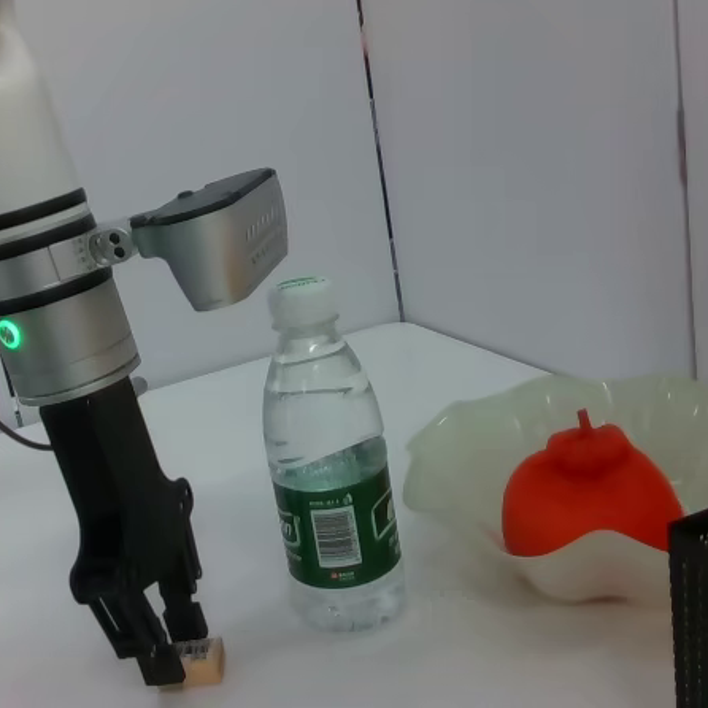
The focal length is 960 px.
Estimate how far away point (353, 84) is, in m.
0.94
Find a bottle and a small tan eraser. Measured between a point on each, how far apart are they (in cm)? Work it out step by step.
Bottle: at (326, 446), depth ≈ 46.2 cm
Small tan eraser: at (202, 656), depth ≈ 46.4 cm
Gap in the image plane ≈ 11.7 cm
Depth gap = 46.4 - 46.2 = 0.2 cm
Distance = √(gap in the image plane² + depth gap²) = √(11.7² + 0.2²) = 11.7 cm
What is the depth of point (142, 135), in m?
0.88
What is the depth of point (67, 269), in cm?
39.2
